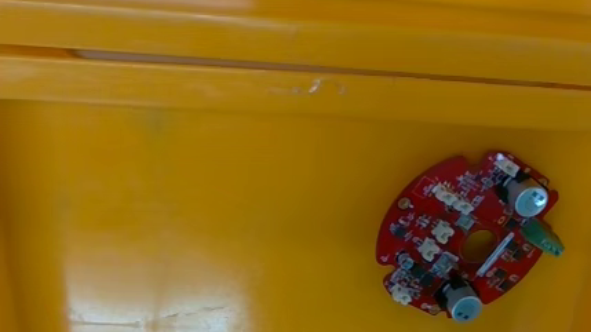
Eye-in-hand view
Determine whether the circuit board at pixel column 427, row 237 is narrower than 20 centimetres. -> Yes
